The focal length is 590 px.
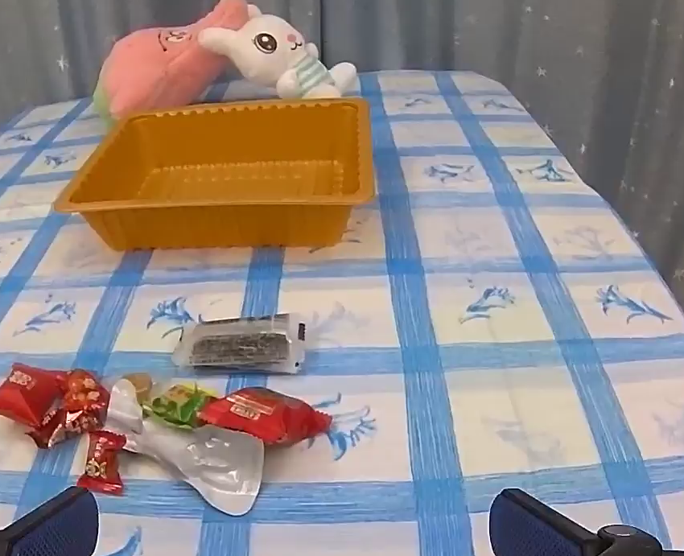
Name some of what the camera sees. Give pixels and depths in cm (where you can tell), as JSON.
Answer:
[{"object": "small red candy", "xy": [103, 463], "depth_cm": 31.5}, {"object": "dark seaweed packet", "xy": [244, 342], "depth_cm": 39.0}, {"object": "red bar", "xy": [268, 414], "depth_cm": 31.3}, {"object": "clear silvery packet", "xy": [216, 465]}, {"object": "empty orange tray", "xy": [103, 201]}]

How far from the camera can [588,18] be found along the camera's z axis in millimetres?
903

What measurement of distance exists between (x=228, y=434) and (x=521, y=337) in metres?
0.220

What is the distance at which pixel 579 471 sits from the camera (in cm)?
32.0

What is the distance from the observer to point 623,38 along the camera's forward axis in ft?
3.120

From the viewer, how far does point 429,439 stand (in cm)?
34.5

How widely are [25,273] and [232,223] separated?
207 mm

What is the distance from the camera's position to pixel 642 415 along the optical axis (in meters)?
0.351

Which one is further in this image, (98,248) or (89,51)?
(89,51)

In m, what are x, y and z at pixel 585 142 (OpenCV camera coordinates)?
(0.449, -0.258, 1.031)

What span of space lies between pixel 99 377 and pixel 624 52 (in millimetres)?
1026

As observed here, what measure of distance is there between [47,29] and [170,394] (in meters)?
0.829

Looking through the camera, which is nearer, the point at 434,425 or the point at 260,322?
the point at 434,425

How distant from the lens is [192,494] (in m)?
0.315

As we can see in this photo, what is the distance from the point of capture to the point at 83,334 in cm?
43.4

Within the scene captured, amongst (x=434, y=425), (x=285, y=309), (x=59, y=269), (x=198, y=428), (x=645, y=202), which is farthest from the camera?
(x=645, y=202)

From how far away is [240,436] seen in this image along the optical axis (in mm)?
315

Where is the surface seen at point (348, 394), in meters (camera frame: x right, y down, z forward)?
(0.005, 0.074, 0.379)
